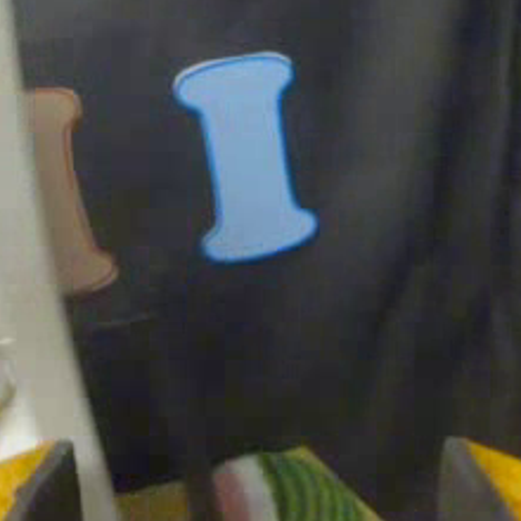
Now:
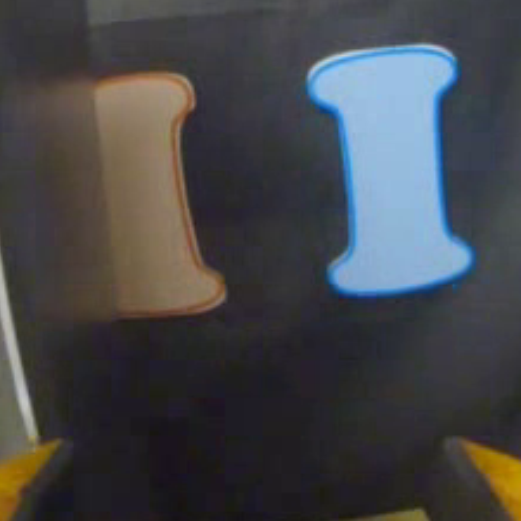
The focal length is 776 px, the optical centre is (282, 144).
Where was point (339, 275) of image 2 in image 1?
[211, 247]
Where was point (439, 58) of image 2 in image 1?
[278, 63]
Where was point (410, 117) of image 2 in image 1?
[259, 113]
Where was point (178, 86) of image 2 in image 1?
[66, 97]
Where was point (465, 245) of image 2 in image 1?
[310, 214]
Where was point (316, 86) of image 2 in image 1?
[181, 91]
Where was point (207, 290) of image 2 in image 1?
[102, 270]
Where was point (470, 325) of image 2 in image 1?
[322, 280]
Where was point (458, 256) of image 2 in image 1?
[305, 224]
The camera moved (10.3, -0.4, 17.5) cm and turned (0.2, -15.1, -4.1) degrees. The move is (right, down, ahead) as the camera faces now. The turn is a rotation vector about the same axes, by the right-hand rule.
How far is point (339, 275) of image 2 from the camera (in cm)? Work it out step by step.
Same point in image 1: (211, 247)
Lens distortion: too large to triangulate
Depth by eye ≈ 85.1 cm
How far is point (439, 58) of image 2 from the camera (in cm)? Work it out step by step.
Same point in image 1: (278, 63)
Lens distortion: too large to triangulate
Depth by eye ≈ 83.0 cm
